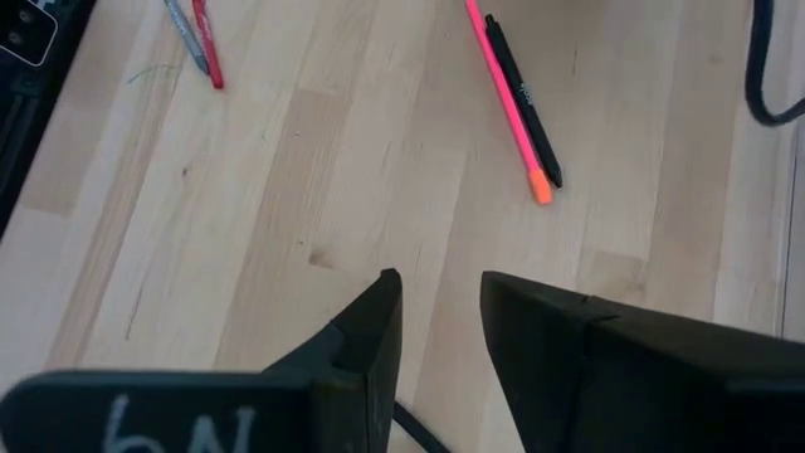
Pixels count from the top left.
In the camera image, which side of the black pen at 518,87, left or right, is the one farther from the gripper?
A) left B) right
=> B) right
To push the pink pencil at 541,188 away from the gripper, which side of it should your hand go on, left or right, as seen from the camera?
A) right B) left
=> B) left
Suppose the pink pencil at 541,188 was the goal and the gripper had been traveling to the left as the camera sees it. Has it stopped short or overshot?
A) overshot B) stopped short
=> A) overshot
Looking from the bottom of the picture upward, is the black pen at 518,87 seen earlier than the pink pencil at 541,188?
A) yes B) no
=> B) no
